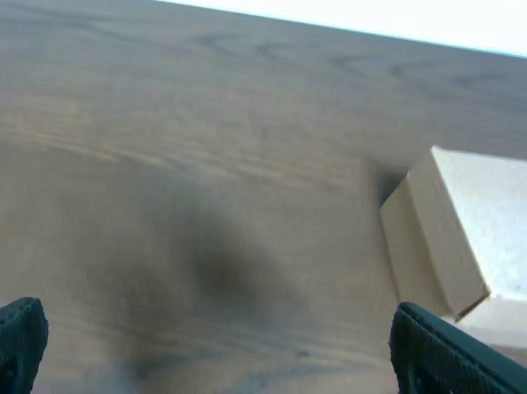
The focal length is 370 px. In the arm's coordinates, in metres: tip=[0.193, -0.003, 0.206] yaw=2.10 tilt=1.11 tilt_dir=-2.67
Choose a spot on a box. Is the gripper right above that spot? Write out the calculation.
Box: at (480, 210)
Going straight down, the gripper lands: below the image
Error right in the image: about 0.212 m
Error up in the image: about 0.124 m
Image right, in the arm's axes = (cos(yaw), sin(yaw)) = (cos(2.10), sin(2.10)) = (-0.505, 0.863)
Image up, in the arm's axes = (-sin(yaw), cos(yaw)) = (-0.863, -0.505)
Move = error right * image right + error up * image up = 0.212 * (-0.505, 0.863) + 0.124 * (-0.863, -0.505) = (-0.214, 0.120) m
New position = tip + move = (0.193, -0.003) + (-0.214, 0.120) = (-0.021, 0.117) m
Length of the move = sqrt((-0.214)^2 + 0.120^2) = 0.245 m
Lined up (within 0.02 m)? 0.245 >= 0.02, so no
